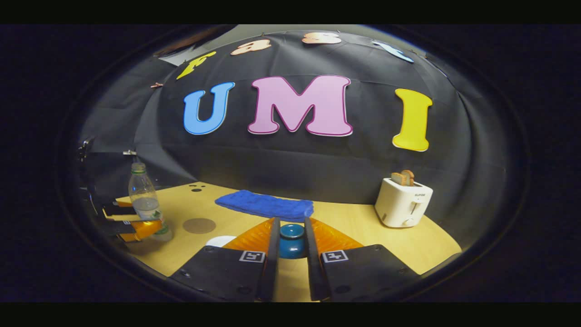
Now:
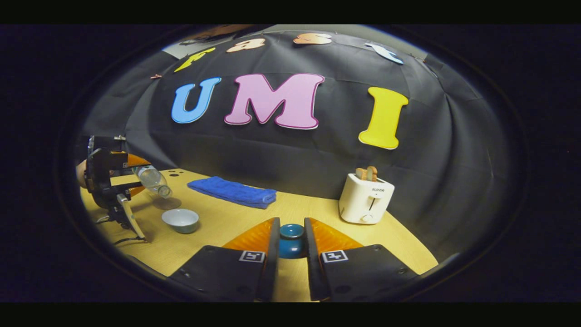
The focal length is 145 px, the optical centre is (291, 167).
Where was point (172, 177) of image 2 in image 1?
[195, 193]
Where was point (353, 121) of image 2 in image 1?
[384, 125]
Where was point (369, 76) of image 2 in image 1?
[391, 77]
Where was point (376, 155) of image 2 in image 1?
[409, 158]
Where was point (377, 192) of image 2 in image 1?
[419, 197]
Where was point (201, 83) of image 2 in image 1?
[212, 90]
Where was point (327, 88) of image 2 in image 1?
[354, 91]
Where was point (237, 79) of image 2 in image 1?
[254, 83]
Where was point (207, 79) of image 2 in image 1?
[218, 85]
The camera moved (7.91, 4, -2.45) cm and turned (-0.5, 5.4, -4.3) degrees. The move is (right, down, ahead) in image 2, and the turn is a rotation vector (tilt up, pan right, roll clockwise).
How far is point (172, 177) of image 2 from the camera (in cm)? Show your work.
Same point in image 1: (195, 193)
Lens distortion: too large to triangulate
Depth ≈ 54.0 cm
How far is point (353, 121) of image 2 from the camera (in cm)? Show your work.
Same point in image 1: (384, 125)
Lens distortion: too large to triangulate
Depth ≈ 47.4 cm
